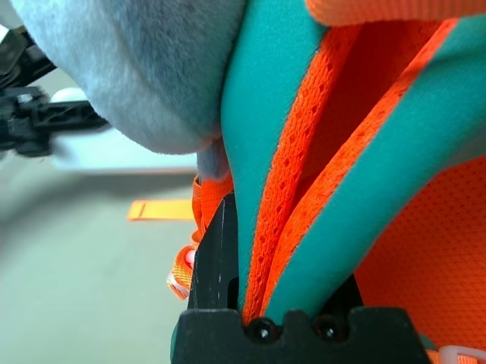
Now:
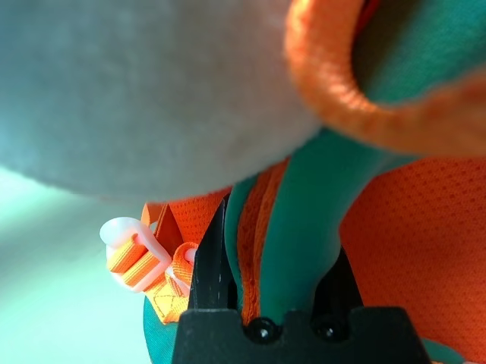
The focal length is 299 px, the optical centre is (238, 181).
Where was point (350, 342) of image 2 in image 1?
on the gripper
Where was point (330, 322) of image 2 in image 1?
on the gripper
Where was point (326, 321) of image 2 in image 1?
on the gripper
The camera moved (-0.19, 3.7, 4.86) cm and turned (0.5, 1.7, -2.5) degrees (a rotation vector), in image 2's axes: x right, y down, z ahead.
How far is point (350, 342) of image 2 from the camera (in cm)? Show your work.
Same point in image 1: it moves with the camera, so can't triangulate
Depth ~ 5.7 cm
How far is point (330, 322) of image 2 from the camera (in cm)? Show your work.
Same point in image 1: it moves with the camera, so can't triangulate
Depth ~ 6.3 cm
